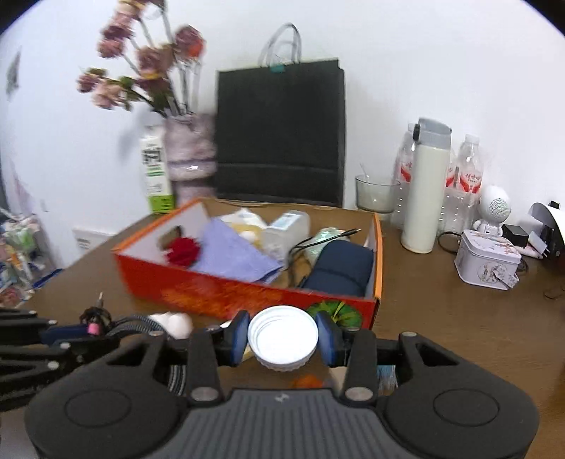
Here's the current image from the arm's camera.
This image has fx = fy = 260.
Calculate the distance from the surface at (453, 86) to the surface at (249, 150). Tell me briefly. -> Straight line: 443 millimetres.
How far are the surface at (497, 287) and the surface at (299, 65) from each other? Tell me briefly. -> About 498 millimetres apart.
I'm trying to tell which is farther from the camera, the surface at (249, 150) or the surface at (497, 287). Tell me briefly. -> I think the surface at (249, 150).
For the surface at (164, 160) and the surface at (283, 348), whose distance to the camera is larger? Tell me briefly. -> The surface at (164, 160) is the farther one.
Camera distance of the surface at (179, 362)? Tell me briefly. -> About 84 millimetres from the camera.
